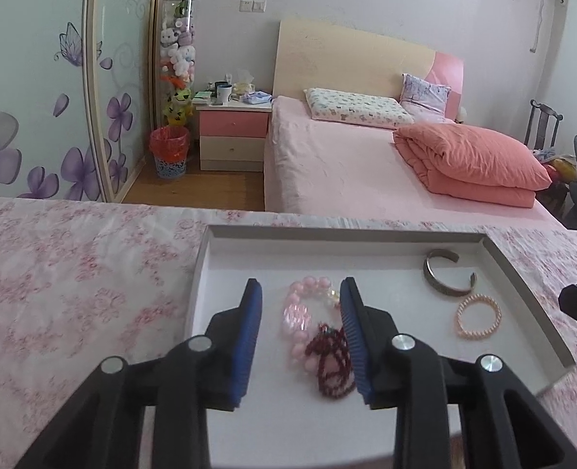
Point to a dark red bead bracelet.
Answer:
[334,357]

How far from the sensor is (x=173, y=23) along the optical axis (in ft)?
4.64

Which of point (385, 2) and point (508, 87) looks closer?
point (385, 2)

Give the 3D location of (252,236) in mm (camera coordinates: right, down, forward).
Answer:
(-34, 2, 281)

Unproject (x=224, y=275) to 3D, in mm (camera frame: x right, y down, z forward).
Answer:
(-59, 38, 267)

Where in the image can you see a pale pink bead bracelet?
[300,311]

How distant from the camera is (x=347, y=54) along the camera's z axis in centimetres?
174.5

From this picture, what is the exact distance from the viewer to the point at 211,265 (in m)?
0.27

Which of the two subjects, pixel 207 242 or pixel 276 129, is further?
pixel 276 129

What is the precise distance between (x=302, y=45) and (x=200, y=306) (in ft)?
6.47

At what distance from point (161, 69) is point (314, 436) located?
205.6 centimetres

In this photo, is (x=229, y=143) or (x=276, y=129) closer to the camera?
(x=276, y=129)

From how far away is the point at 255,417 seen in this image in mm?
170

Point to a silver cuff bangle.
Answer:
(449, 275)

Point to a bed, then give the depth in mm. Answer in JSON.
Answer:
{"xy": [351, 170], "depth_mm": 1168}

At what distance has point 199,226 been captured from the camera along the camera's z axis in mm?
321

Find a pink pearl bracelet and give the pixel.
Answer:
(479, 317)

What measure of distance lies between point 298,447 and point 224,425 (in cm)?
4.9

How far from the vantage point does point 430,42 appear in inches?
68.32

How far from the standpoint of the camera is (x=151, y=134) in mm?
1674

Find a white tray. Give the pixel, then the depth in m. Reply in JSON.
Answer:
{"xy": [225, 277], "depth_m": 0.265}

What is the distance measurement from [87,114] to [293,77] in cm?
133.1

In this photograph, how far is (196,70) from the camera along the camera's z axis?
5.859ft
